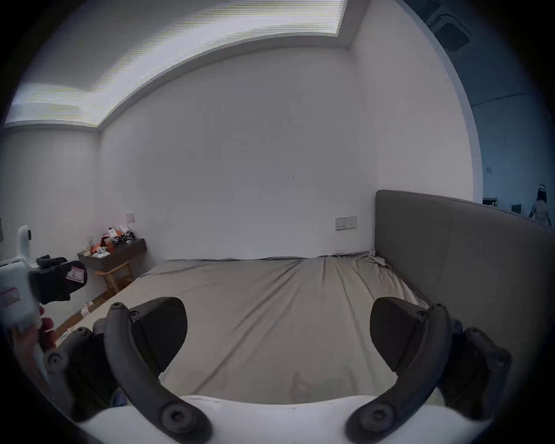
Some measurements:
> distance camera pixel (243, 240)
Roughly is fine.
About 1.34m
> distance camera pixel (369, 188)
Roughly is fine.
About 1.15m
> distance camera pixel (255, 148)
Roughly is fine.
About 1.17m
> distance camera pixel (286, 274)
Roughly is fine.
About 1.07m
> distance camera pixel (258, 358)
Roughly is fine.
About 0.46m
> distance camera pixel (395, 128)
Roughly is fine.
About 0.81m
